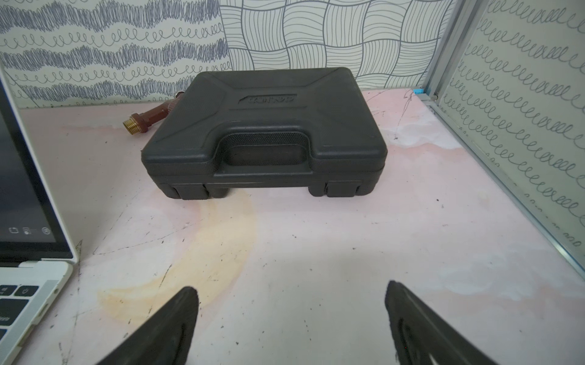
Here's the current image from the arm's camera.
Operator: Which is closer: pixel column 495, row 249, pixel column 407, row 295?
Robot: pixel column 407, row 295
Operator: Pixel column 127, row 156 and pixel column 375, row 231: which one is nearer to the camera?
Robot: pixel column 375, row 231
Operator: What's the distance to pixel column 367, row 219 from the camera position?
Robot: 20.9 centimeters
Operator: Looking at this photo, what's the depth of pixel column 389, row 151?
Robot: 27.3 centimeters
